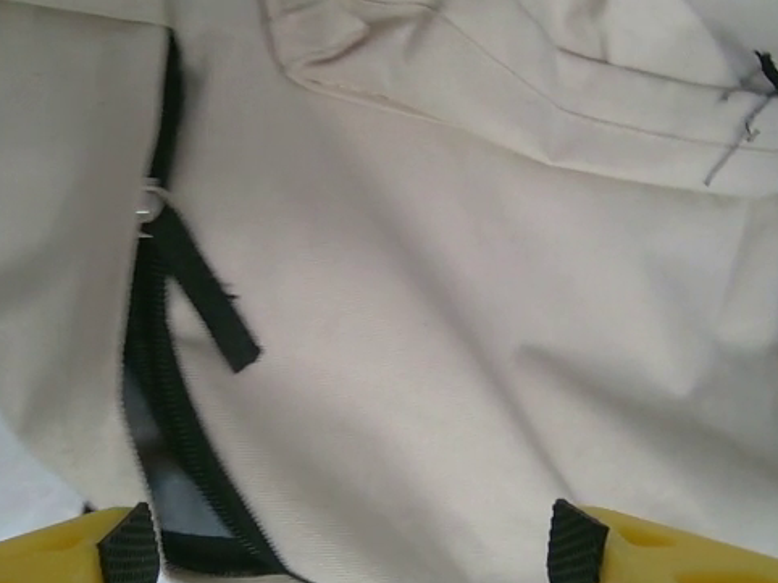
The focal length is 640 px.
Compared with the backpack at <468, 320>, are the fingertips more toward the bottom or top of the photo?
bottom
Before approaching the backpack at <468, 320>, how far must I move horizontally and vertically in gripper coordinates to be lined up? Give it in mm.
right: 39, down: 27
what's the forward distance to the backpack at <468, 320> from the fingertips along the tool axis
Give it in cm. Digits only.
11.7
